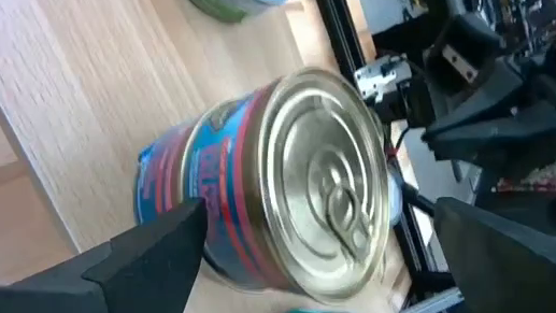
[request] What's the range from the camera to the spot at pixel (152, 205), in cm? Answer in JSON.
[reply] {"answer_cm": 14.8}
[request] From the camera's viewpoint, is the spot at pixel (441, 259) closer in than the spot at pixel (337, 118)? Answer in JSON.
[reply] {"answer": false}
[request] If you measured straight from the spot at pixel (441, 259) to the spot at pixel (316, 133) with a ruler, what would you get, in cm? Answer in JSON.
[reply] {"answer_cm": 74.0}
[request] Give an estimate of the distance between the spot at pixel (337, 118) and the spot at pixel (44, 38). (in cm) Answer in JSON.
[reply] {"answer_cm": 11.6}
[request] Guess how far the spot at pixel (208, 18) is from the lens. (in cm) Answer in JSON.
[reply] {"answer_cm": 20.1}
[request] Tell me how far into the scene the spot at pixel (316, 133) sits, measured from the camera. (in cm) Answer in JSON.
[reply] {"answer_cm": 12.2}
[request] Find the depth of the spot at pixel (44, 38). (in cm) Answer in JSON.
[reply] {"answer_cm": 13.5}
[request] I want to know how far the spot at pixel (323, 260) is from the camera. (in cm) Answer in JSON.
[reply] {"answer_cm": 11.6}
